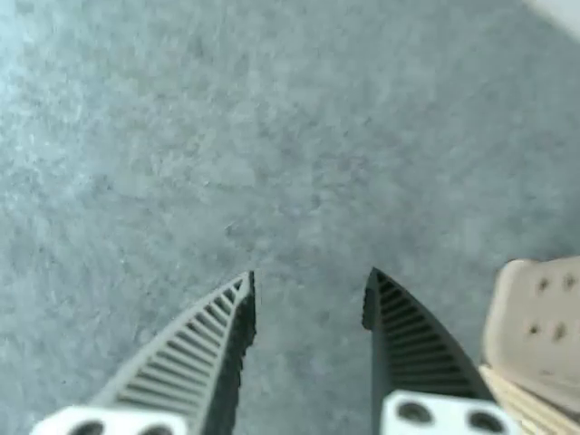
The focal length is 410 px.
Input: Q: distance between the spot at (67, 69) and the spot at (72, 320)? (Unit: mm) Roughly is fine.
Output: 127 mm.
Input: What's the z-distance of the basket @ (536, 316) from the camera? (Unit: mm) Roughly is fine.
Output: 214 mm.
Input: How far does the camera sit from the spot at (180, 167)? (Unit: mm) Roughly is fine.
Output: 214 mm.
Input: For this image, determine the depth of the spot at (72, 320). (Unit: mm) Roughly is fine.
Output: 186 mm.
